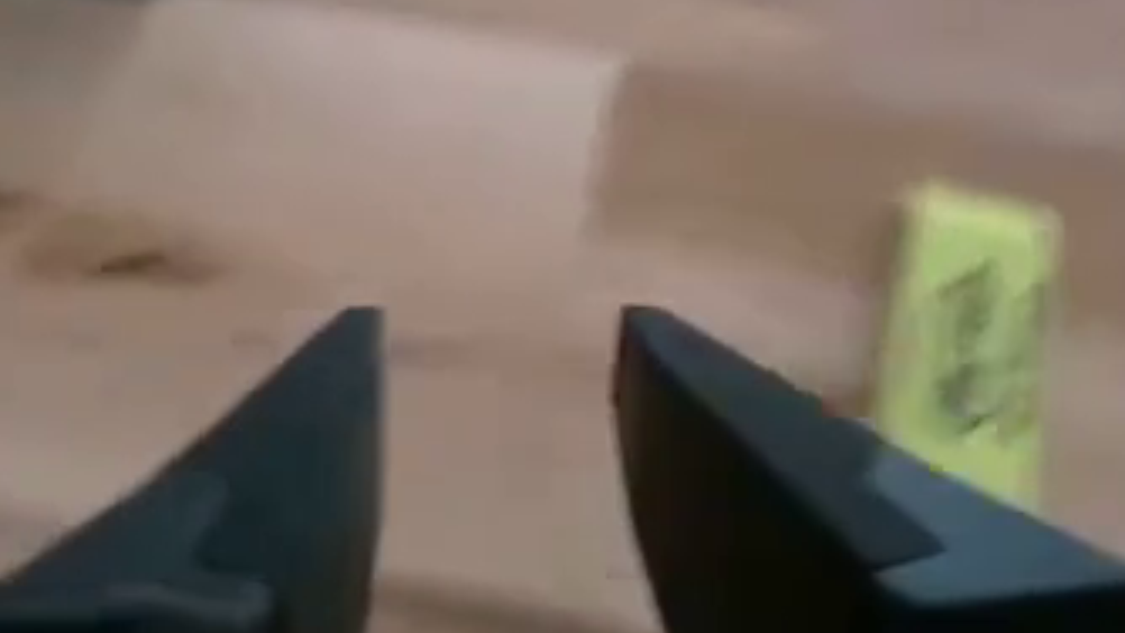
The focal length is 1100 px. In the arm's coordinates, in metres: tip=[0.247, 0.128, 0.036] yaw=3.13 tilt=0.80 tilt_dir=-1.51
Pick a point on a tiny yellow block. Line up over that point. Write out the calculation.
Tiny yellow block: pixel (978, 247)
Going straight down, the gripper lands at: (509, 446)
Offset right in the image ~ 0.074 m
Offset up in the image ~ 0.030 m
Image right, in the arm's axes = (cos(yaw), sin(yaw)) = (cos(3.13), sin(3.13)) = (-1.000, 0.012)
Image up, in the arm's axes = (-sin(yaw), cos(yaw)) = (-0.012, -1.000)
Move = offset right * image right + offset up * image up = 0.074 * (-1.000, 0.012) + 0.030 * (-0.012, -1.000) = (-0.074, -0.029) m
New position = tip + move = (0.247, 0.128) + (-0.074, -0.029) = (0.173, 0.099) m
Distance to move = sqrt((-0.074)**2 + (-0.029)**2) = 0.079 m
Already lined up (within 0.02 m)? 0.079 >= 0.02, so no
